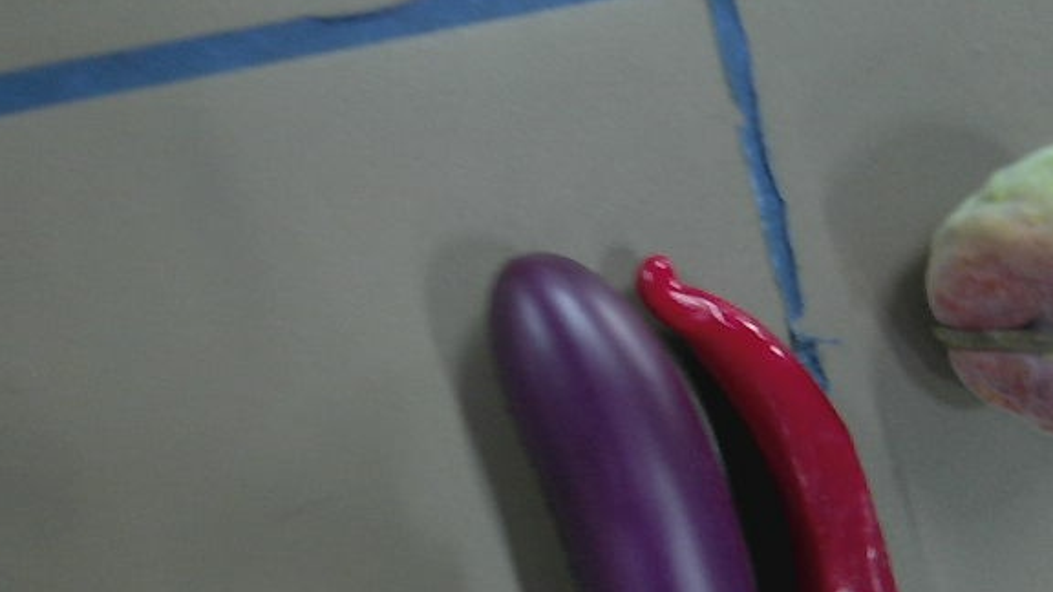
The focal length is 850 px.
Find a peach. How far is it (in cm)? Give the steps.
Location: (1028, 287)
Endpoints: (1018, 161), (1018, 413)
Size in pixels = 413 − 161 = 252 px
Physical size ≈ 6.8 cm
Distance = focal length × physical size ÷ size in pixels = 850 × 6.8 ÷ 252 = 22.9 cm
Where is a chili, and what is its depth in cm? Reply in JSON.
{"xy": [830, 541], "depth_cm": 21.9}
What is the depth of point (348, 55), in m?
0.215
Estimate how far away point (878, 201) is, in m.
0.250
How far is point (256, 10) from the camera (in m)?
0.210
